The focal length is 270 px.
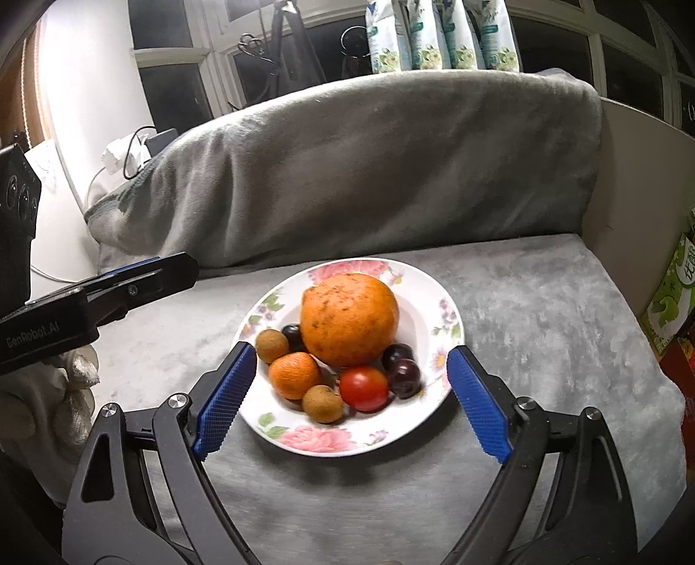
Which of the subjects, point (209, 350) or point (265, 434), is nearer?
point (265, 434)

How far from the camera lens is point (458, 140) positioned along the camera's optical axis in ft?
0.718

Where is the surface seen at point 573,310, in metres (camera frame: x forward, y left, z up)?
(0.176, -0.201, -0.033)

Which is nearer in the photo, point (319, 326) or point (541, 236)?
point (319, 326)

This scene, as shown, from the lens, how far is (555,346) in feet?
0.524

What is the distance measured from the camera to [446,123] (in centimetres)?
21.0

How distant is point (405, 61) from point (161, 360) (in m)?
0.524

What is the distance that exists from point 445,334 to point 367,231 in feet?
0.523

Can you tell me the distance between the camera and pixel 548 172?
0.214m

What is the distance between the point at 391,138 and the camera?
0.744 ft

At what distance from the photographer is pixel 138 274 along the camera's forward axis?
0.310 ft

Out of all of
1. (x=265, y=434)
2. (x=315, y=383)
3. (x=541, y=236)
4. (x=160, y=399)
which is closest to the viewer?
(x=265, y=434)

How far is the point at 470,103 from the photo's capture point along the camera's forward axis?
193mm

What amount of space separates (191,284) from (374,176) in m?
0.198

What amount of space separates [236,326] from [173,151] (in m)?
0.232

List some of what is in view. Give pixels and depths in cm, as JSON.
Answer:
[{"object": "mandarin", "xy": [294, 375], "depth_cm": 16.7}, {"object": "red tomato", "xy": [364, 388], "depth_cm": 15.3}, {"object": "flowered white plate", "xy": [452, 315], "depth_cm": 18.1}]

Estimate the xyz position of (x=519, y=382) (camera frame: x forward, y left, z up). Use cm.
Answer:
(15.0, -12.0, -7.7)

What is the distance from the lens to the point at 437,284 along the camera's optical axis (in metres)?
0.205
